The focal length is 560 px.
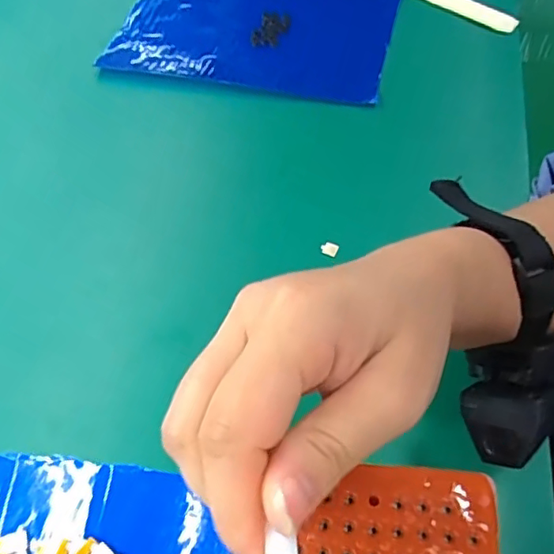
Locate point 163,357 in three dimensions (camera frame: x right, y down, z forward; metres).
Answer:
(-0.062, 0.044, 0.315)

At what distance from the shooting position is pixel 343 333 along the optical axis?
15.7cm

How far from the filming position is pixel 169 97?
428mm

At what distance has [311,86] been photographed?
0.415 metres

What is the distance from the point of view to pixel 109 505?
278mm

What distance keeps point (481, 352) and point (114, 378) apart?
192 mm

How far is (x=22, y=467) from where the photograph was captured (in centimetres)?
29.2

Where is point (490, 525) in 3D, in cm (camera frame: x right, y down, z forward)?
(7.4, 8.6, 19.4)

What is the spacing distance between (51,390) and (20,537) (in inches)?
2.89

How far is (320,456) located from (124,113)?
0.348 metres

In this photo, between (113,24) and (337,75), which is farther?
(113,24)

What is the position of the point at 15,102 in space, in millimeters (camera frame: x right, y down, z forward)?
(-199, -134, 437)

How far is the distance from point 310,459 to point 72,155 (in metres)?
0.325

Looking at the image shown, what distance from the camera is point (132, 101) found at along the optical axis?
430 mm

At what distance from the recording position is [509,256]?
0.750ft

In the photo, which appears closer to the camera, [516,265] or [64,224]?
[516,265]

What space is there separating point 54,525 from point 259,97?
0.303 m

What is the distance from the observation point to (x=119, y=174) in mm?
391

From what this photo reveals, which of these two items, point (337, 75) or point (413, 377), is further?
point (337, 75)

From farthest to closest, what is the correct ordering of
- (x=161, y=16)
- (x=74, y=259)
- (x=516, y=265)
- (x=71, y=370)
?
(x=161, y=16) > (x=74, y=259) > (x=71, y=370) > (x=516, y=265)

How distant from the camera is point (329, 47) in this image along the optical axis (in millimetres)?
441

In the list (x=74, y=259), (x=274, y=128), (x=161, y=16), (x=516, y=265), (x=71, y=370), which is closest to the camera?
(x=516, y=265)

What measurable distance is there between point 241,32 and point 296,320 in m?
0.368
